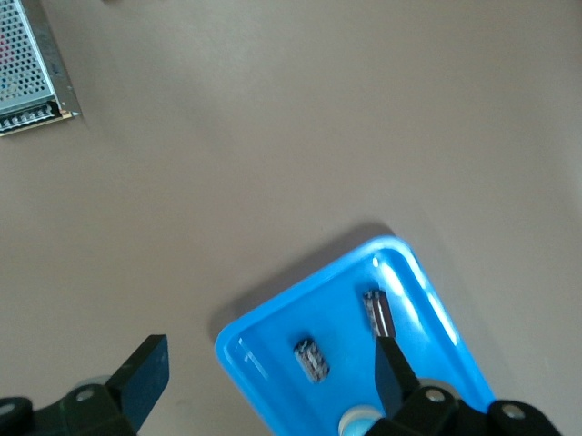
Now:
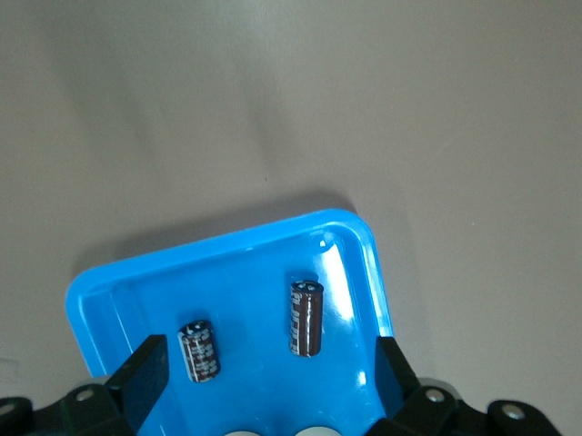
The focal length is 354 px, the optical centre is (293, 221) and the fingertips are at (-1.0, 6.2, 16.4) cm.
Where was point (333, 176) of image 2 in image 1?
[369, 212]
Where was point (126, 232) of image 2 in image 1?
[238, 293]
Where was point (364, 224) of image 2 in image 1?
[403, 241]
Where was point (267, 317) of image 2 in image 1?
[351, 323]
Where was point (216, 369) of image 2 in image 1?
[327, 369]
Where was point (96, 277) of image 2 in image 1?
[233, 331]
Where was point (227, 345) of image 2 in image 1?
[328, 350]
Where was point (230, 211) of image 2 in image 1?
[305, 257]
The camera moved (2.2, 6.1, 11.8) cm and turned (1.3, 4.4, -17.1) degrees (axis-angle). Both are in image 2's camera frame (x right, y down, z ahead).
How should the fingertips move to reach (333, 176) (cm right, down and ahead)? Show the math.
In image 1: (369, 212)
Lens distortion: small
With the camera's turn undone = (369, 212) rotated by (-1.3, -4.4, 17.1) degrees = (339, 238)
Shift in y = 238 - 176 = 62 px
Pixels from centre = 238 - 221 = 17 px
Depth = (focal length * move down - pixels from centre * move ahead) / shift = (354 * 6.1 - 17 * 11.8) / 62 = (2159.4 - 200.6) / 62 = 1958.8 / 62 = 31.6 cm
Right of the camera = (x - centre x) * depth / focal length = (333 - 293) * 31.6 / 354 = 3.6 cm
Down from the camera = (y - centre y) * depth / focal length = (176 - 221) * 31.6 / 354 = -4.0 cm
From the fingertips = (right, down, depth) - fingertips = (3.6, -4.0, 31.6) - (-1.0, 6.2, 16.4) = (4.6, -10.2, 15.2) cm
Between the fingers? no
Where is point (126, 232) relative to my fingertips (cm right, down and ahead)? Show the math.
In image 1: (238, 293)
Lens distortion: small
With the camera's turn undone = (238, 293) rotated by (-1.3, -4.4, 17.1) degrees = (189, 279)
Shift in x = 189 - 126 = 63 px
Pixels from centre = 189 - 293 = -104 px
Depth = (focal length * move right - pixels from centre * move ahead) / shift = (354 * 2.2 - (-104) * 11.8) / 63 = (778.8 - (-1227.2)) / 63 = 2006 / 63 = 31.8 cm
Right of the camera: about -15.2 cm
Down from the camera: about 0.9 cm
From the fingertips = (right, down, depth) - fingertips = (-15.2, 0.9, 31.8) - (-1.0, 6.2, 16.4) = (-14.2, -5.3, 15.4) cm
Between the fingers? no
